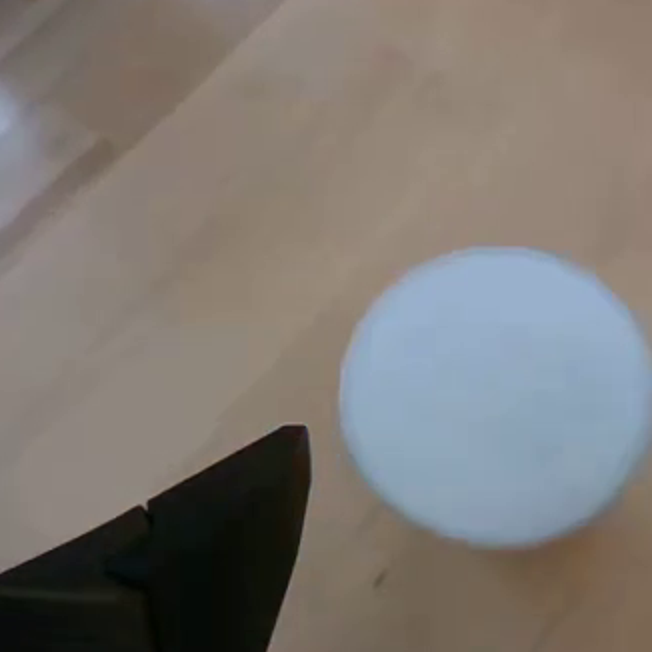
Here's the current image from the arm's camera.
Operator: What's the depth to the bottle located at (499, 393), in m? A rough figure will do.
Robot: Close to 0.09 metres.
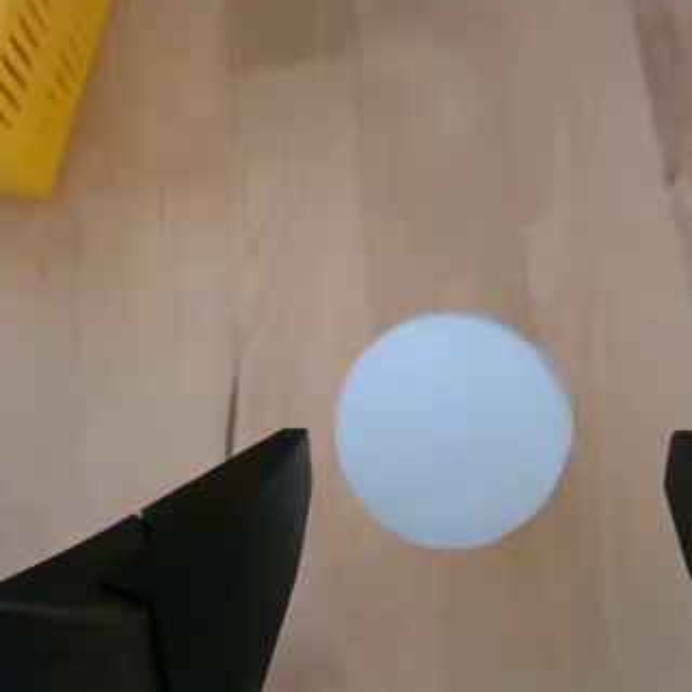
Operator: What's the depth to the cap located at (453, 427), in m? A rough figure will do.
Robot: Close to 0.13 metres.
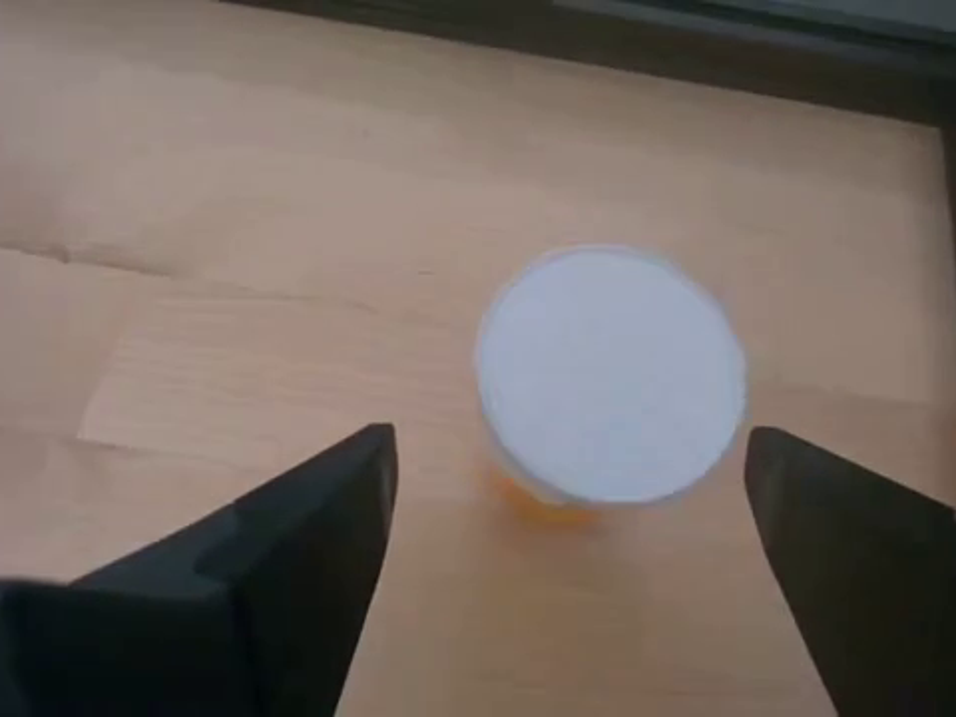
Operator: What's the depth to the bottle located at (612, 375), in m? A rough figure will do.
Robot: Close to 0.11 metres.
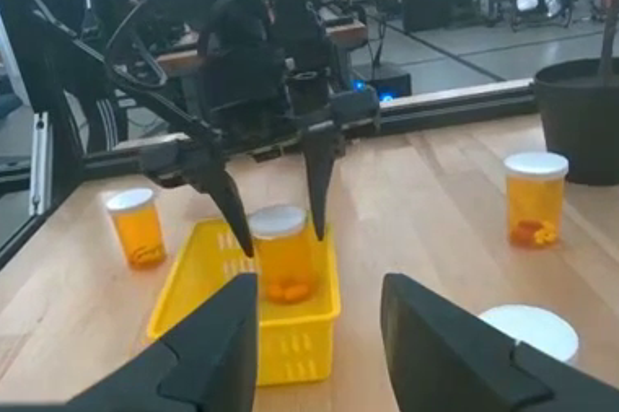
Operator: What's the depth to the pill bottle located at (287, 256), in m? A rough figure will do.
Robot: Close to 0.39 metres.
